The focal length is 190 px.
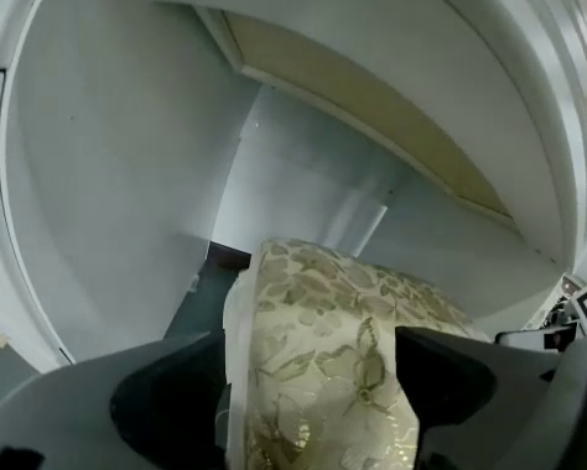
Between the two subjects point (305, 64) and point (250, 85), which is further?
point (250, 85)

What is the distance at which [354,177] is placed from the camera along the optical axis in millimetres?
615

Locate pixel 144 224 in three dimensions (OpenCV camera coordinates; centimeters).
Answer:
(-22.6, -1.6, 24.6)

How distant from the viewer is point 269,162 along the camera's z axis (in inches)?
23.22

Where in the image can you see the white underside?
(328, 30)

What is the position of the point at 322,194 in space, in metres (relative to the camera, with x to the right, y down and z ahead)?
(0.102, -0.144, 0.648)

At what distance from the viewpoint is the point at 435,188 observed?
1.576 ft

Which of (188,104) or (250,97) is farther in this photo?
(250,97)

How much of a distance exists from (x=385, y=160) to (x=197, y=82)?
1.950ft

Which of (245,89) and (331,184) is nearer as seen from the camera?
(245,89)

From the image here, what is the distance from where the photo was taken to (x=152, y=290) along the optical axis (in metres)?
0.337

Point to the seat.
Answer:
[334, 395]

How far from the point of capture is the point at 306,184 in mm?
629

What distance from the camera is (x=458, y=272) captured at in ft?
1.165

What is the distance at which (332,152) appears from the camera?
0.575 m

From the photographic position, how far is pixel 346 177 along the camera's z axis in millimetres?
615

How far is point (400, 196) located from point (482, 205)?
344mm

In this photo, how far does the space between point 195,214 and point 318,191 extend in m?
0.400

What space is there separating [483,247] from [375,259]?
381mm
